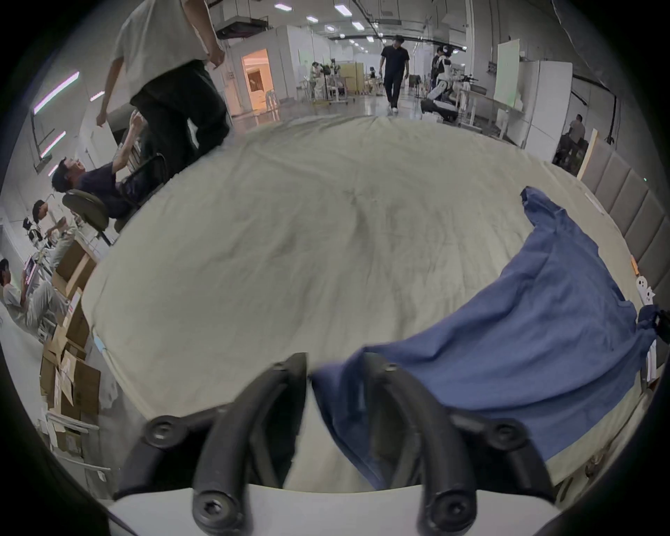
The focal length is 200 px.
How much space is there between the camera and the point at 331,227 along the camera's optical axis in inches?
11.05

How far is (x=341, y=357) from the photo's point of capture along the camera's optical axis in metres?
0.176

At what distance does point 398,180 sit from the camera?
1.159 feet

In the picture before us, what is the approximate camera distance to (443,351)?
152 millimetres

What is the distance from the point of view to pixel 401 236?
26.2 centimetres

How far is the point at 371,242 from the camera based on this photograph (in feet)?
0.847

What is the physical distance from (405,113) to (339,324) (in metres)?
4.392

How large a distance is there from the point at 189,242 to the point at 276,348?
0.871 feet

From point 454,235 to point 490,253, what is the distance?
0.207 feet

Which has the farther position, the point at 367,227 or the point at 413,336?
the point at 367,227

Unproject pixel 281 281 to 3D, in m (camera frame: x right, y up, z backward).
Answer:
(-0.065, -0.015, -0.232)

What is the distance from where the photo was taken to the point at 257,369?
172 mm

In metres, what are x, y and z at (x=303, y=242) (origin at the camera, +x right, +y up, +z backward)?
(-0.043, 0.036, -0.267)

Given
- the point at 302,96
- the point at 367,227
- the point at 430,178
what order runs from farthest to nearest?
1. the point at 302,96
2. the point at 430,178
3. the point at 367,227

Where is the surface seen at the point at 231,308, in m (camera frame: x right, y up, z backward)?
(-0.123, -0.047, -0.214)

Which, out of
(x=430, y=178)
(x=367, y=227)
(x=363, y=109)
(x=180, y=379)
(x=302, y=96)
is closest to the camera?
(x=180, y=379)

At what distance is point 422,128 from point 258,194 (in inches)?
27.76

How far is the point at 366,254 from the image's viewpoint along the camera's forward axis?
24.7 centimetres

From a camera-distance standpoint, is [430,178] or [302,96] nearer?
[430,178]

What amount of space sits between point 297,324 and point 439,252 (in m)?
0.200

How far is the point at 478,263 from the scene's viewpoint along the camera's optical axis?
8.93 inches

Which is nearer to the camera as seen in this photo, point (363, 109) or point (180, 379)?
point (180, 379)

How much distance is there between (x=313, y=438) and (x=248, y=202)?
0.377 m
